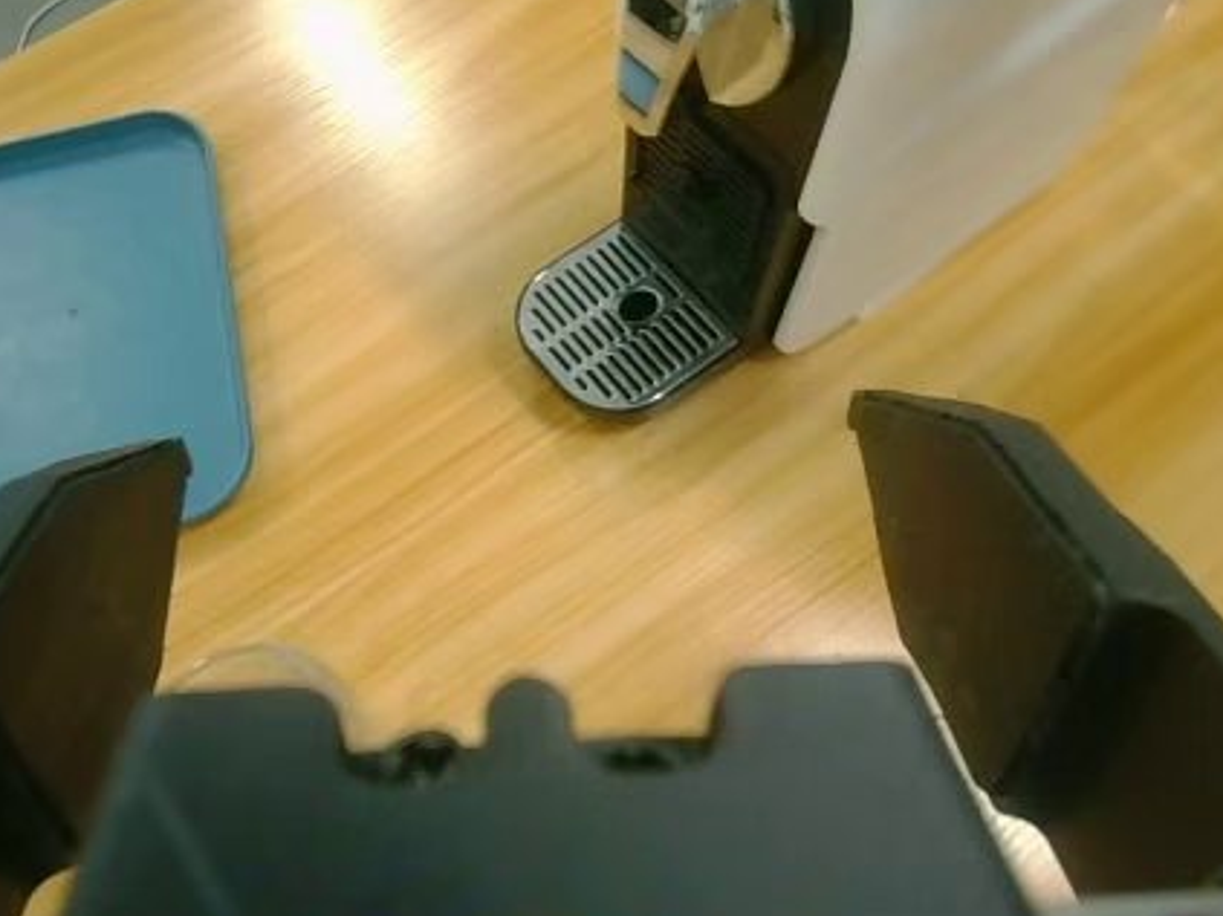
(1) How wide is the slotted metal drip tray @ <614, 325> where the fingers would close on it?
A) 150mm B) 84mm
Solution: B
(2) What's the spatial distance between the slotted metal drip tray @ <614, 325> and the blue tray @ <62, 316>?
A) 1112mm B) 437mm C) 273mm D) 697mm
Solution: C
